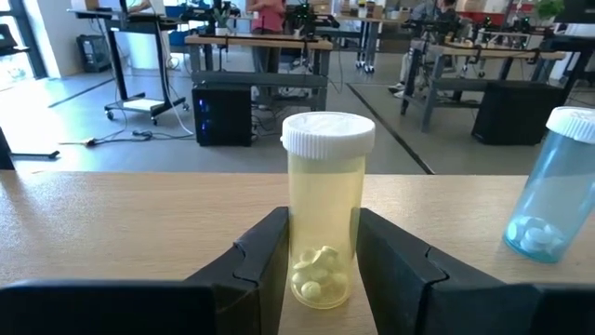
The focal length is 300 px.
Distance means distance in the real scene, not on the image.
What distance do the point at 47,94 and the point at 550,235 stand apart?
15.772ft

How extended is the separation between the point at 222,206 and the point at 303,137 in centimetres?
8.6

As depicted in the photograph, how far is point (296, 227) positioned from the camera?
3.81 inches

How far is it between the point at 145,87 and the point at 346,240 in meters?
4.168

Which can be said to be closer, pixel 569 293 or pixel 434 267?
pixel 569 293

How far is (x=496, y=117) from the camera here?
2.833 metres

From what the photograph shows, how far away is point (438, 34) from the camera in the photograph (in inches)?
125.70

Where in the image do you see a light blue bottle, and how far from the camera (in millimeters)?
[550, 186], 119 millimeters

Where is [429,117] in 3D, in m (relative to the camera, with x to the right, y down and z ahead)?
(1.434, -0.574, 3.298)

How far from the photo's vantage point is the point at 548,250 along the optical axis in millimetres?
127

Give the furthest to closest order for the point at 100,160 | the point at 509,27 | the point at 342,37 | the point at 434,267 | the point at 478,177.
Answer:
the point at 342,37 → the point at 509,27 → the point at 100,160 → the point at 478,177 → the point at 434,267

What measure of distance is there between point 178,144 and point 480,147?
2819mm

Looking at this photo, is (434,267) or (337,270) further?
(337,270)

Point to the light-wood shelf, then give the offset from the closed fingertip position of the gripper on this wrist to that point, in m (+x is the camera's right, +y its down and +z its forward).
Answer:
(130, 219), offset (-0.090, 0.004, 0.032)

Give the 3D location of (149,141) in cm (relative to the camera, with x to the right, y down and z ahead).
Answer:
(-135.9, -25.4, 271.4)

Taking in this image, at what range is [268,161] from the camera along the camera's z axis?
2.439m

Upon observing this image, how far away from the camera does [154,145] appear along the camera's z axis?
2.641 meters

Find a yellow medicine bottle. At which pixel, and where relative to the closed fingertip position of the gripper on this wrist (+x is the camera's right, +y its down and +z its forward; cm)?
[324, 186], offset (-0.3, -1.4, -2.2)

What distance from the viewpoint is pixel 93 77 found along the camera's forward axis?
425.7cm

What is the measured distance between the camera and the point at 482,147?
287.8cm
